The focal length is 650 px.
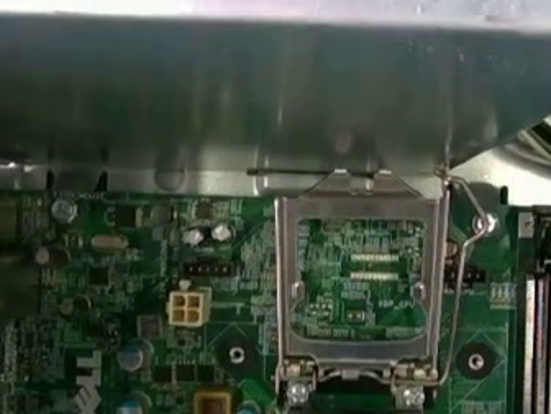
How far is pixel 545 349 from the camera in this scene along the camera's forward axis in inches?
7.65

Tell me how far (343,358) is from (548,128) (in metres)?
0.093

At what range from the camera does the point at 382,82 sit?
86mm

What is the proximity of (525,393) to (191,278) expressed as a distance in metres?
0.111

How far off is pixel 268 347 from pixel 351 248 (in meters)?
0.041

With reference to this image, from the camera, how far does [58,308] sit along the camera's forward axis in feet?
0.677

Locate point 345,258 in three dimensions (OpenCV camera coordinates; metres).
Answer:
(0.022, 0.016, 0.203)

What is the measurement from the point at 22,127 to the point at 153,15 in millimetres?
85

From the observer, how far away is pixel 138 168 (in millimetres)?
212

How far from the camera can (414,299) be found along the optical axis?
20.0 centimetres

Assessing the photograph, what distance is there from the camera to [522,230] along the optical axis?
0.198 m

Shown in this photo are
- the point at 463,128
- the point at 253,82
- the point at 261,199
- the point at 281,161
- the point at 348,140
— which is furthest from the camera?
the point at 261,199

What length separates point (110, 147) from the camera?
16.7cm

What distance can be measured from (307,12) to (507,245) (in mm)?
155

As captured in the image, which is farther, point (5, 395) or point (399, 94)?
point (5, 395)

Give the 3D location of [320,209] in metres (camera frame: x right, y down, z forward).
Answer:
(0.013, 0.001, 0.181)

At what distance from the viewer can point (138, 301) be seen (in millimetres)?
207

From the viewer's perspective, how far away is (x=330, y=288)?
20.3 centimetres

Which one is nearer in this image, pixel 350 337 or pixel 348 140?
pixel 348 140

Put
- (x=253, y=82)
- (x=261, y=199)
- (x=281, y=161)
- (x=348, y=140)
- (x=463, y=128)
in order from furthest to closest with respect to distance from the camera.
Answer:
(x=261, y=199) > (x=281, y=161) > (x=348, y=140) > (x=463, y=128) > (x=253, y=82)

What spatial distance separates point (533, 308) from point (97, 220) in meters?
0.140

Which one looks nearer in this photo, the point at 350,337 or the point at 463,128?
the point at 463,128

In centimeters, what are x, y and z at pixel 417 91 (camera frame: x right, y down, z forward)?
(2.0, -1.6, 9.1)
